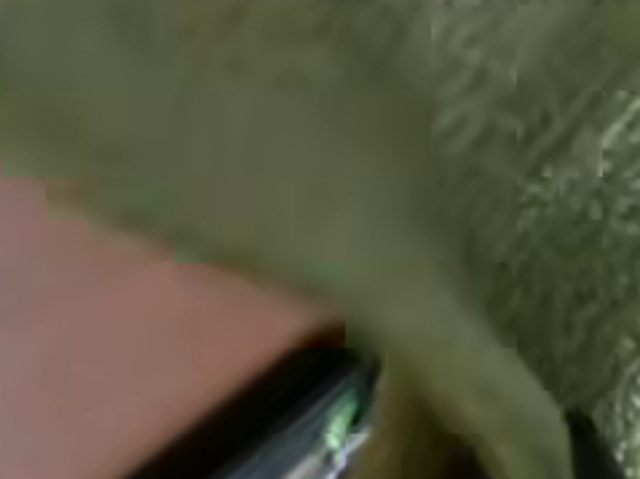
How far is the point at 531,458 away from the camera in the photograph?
0.254ft

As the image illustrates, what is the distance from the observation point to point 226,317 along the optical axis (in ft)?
0.92

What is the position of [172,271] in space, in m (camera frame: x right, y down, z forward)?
(-0.035, 0.007, 0.237)

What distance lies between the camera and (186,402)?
0.30 m

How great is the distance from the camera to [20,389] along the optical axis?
22.3 cm

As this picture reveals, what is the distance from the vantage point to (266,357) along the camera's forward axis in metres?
0.33

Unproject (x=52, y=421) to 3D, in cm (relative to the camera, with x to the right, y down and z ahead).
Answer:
(-6.5, 4.5, 24.5)

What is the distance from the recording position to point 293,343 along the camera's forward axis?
1.112ft

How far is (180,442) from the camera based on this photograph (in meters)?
0.32

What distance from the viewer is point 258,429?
0.35m
